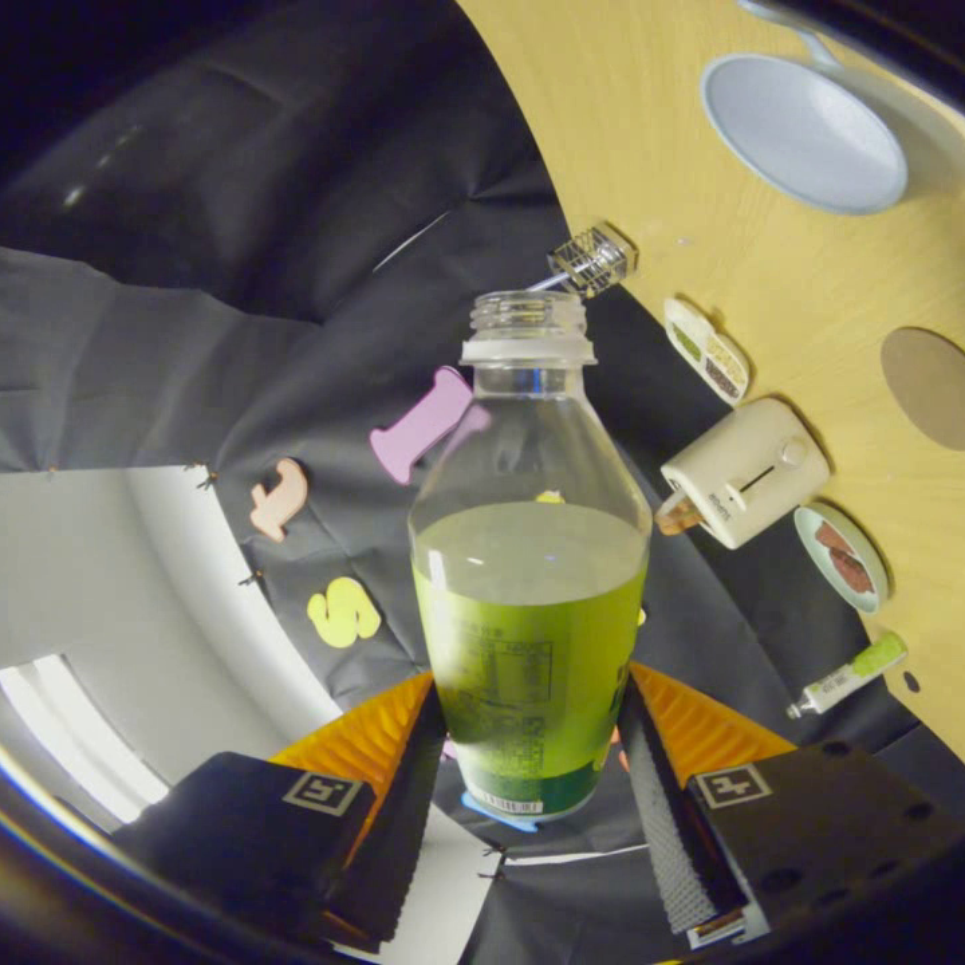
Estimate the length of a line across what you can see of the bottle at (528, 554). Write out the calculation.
Physical size ≈ 5.1 cm
Opposite edges: (411, 541), (644, 568)
Size in pixels = √((644 - 411)² + (568 - 541)²) = 235 px
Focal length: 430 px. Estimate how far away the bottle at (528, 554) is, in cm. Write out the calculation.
Depth = focal length · physical size / size in pixels = 430 · 5.1 / 235 = 9.3 cm
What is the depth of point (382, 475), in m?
0.908
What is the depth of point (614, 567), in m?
0.088
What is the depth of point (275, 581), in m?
1.029
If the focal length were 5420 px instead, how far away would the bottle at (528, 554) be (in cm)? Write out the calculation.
Depth = focal length · physical size / size in pixels = 5420 · 5.1 / 235 = 117.6 cm
